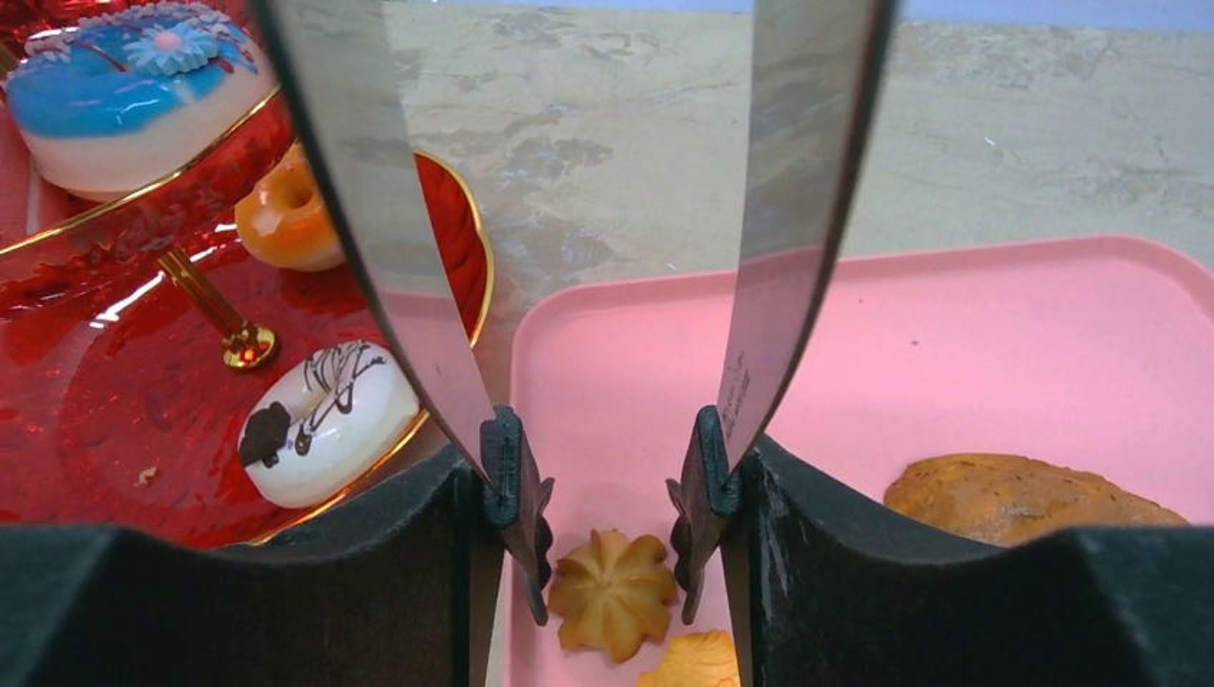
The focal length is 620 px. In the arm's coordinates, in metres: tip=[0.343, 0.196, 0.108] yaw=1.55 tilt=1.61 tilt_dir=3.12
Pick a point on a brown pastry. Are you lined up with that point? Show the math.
Brown pastry: at (613, 593)
Where the gripper would land if lowered straight down: (639, 562)
Error right in the image: about -0.010 m
Error up in the image: about -0.010 m
Image right, in the arm's axes = (cos(yaw), sin(yaw)) = (cos(1.55), sin(1.55)) = (0.021, 1.000)
Image up, in the arm's axes = (-sin(yaw), cos(yaw)) = (-1.000, 0.021)
Move = error right * image right + error up * image up = -0.010 * (0.021, 1.000) + (-0.010) * (-1.000, 0.021) = (0.010, -0.010) m
Target = tip + move = (0.343, 0.196) + (0.010, -0.010) = (0.353, 0.186) m
Distance to move = sqrt(0.010^2 + (-0.010)^2) = 0.014 m
Lined up (within 0.02 m)? 0.014 < 0.02, so yes
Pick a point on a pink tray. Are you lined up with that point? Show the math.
Pink tray: at (1025, 349)
Where the gripper would land if lowered straight down: (639, 562)
Error right in the image: about 0.166 m
Error up in the image: about 0.087 m
Image right, in the arm's axes = (cos(yaw), sin(yaw)) = (cos(1.55), sin(1.55)) = (0.021, 1.000)
Image up, in the arm's axes = (-sin(yaw), cos(yaw)) = (-1.000, 0.021)
Move = error right * image right + error up * image up = 0.166 * (0.021, 1.000) + 0.087 * (-1.000, 0.021) = (-0.084, 0.168) m
Target = tip + move = (0.343, 0.196) + (-0.084, 0.168) = (0.259, 0.364) m
Distance to move = sqrt((-0.084)^2 + 0.168^2) = 0.188 m
Lined up (within 0.02 m)? 0.188 >= 0.02, so no
